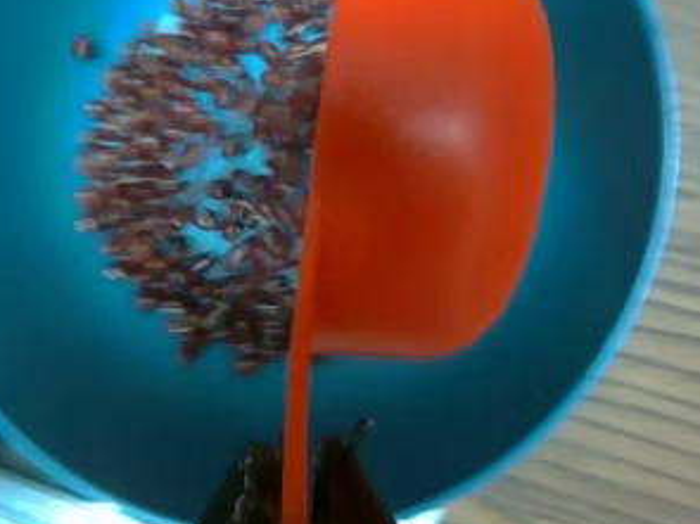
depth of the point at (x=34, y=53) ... 19.2 cm
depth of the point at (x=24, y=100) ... 19.4 cm
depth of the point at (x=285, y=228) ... 20.5 cm
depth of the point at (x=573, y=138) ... 18.2 cm
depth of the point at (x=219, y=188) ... 20.7 cm
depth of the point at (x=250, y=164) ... 20.7 cm
